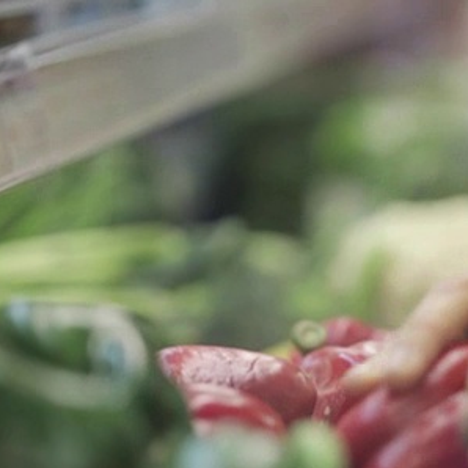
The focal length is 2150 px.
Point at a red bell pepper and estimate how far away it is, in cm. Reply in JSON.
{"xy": [242, 376], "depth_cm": 88.5}
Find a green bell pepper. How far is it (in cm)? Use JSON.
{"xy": [40, 404], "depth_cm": 77.7}
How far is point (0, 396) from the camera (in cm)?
77.8
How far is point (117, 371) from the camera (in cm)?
81.3
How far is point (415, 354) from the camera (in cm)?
86.8
